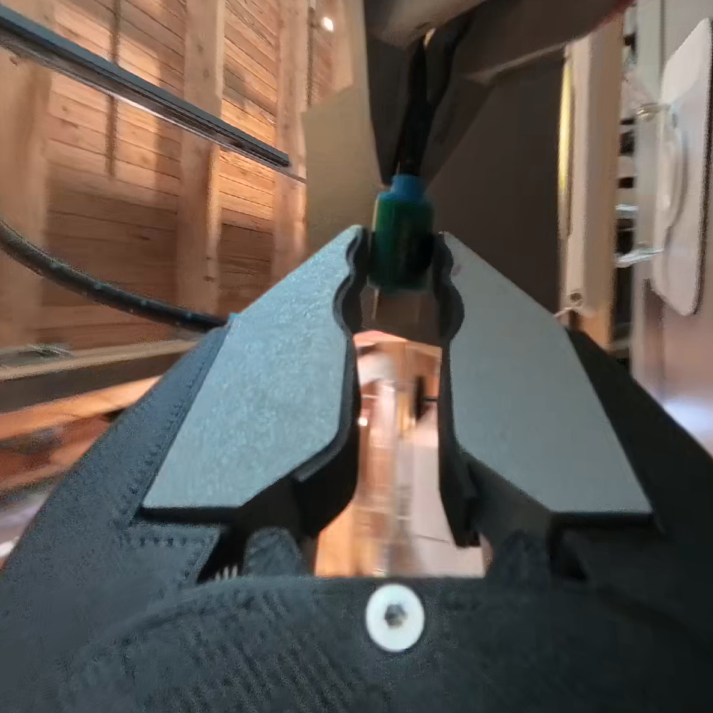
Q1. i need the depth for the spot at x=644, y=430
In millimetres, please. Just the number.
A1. 74

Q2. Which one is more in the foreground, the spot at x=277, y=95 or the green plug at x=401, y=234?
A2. green plug at x=401, y=234

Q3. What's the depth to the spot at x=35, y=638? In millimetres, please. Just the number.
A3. 61

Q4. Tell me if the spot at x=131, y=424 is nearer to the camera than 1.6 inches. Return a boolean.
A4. False

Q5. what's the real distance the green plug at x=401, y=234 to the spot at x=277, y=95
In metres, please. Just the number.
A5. 5.107

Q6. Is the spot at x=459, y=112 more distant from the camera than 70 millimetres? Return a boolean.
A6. True

